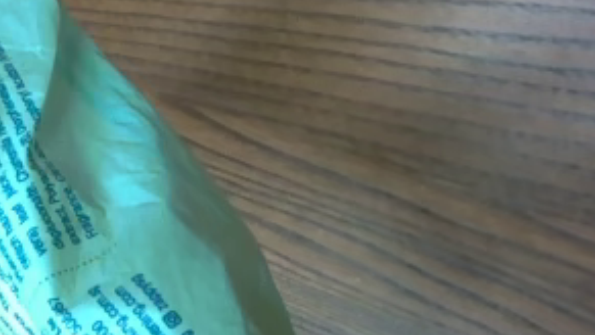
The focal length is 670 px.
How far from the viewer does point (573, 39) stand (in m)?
0.246

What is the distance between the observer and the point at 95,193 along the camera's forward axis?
0.274ft

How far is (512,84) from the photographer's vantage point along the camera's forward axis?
0.830 feet

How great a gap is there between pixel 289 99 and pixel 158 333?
0.679 ft

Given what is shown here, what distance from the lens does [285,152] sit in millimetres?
282

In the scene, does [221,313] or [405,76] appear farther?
[405,76]

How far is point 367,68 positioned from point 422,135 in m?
0.033

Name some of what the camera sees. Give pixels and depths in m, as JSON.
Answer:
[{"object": "packet", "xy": [58, 280], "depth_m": 0.079}]

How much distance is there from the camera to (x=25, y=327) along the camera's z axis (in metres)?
0.080

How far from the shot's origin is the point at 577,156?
0.249 metres

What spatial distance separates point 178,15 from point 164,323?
0.233 meters

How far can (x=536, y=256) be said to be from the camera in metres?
0.256

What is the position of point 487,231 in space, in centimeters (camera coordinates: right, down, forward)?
(6.7, 2.4, 26.0)

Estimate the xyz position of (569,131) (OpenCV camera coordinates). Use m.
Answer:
(0.089, -0.012, 0.249)

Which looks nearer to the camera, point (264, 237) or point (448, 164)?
point (448, 164)

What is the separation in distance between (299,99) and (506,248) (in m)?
0.095

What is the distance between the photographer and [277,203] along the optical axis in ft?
0.938
